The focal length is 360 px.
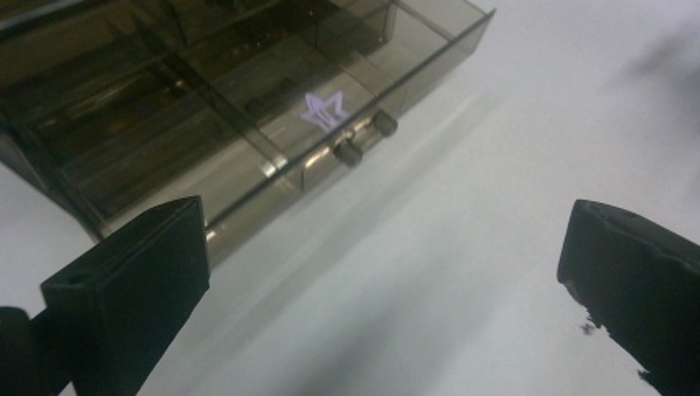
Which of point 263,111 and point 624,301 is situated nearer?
point 624,301

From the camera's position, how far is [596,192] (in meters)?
0.219

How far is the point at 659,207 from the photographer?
217 millimetres

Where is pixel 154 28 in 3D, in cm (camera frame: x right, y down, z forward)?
(-7.9, -6.8, 14.3)

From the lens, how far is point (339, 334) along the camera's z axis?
168mm

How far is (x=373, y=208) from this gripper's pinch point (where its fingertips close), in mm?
90

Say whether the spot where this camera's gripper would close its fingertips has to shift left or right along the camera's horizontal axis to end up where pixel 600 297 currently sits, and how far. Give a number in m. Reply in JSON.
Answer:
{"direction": "right", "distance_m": 0.043}

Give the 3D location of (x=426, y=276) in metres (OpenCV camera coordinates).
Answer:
(0.040, 0.040, 0.185)

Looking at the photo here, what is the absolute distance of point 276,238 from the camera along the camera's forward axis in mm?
190

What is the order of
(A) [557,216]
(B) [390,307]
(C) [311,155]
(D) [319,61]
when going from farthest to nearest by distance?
(D) [319,61]
(A) [557,216]
(B) [390,307]
(C) [311,155]

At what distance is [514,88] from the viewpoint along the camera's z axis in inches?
10.26

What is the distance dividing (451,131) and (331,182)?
8.9cm

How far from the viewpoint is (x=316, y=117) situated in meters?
0.234

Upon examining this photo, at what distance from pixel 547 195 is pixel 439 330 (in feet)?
0.358

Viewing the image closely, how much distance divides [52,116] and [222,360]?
121 mm

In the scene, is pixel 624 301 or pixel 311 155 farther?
pixel 311 155

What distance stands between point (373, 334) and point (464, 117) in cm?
15.5

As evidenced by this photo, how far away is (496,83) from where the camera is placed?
262mm

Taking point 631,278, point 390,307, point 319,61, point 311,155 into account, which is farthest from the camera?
point 319,61

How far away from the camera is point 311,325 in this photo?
170mm

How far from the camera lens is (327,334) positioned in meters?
0.168

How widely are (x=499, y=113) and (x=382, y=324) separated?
0.166 m

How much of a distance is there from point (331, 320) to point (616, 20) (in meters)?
0.353

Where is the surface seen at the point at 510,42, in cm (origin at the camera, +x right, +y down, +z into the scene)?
(13.0, -12.6, 28.8)

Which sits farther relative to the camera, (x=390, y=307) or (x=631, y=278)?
(x=390, y=307)

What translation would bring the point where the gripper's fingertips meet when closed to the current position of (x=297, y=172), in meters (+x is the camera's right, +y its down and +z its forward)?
(-0.031, -0.018, 0.036)

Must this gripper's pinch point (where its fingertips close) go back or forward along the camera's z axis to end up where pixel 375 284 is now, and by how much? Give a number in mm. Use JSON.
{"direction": "forward", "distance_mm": 68}
